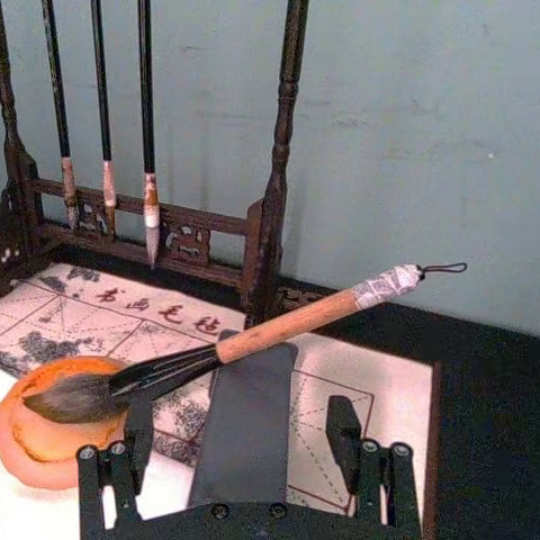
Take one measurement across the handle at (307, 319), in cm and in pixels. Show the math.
Actual size: about 11.8 cm
Endpoints: (218, 357), (421, 271)
Size in the image = sqrt((421 - 218)^2 + (357 - 271)^2) = 220 px
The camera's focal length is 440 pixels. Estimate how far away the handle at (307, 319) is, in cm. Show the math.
Depth = focal length * actual size / size in the image = 440 * 11.8 / 220 = 23.6 cm
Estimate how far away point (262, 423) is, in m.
0.229
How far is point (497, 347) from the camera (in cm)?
39.0
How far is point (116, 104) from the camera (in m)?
0.492
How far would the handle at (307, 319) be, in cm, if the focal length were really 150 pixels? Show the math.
Depth = focal length * actual size / size in the image = 150 * 11.8 / 220 = 8.0 cm
